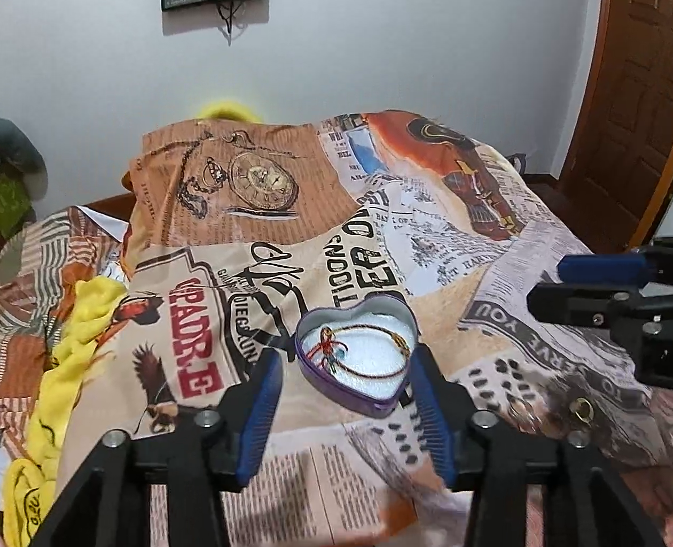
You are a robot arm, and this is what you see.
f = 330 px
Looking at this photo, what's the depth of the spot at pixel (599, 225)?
That's 150 cm.
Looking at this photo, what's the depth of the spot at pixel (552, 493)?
That's 5 cm.
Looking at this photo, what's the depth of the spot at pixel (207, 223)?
That's 45 cm.
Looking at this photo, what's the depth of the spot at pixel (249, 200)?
That's 50 cm.
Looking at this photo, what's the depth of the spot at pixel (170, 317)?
That's 27 cm.
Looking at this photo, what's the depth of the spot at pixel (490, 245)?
That's 36 cm.
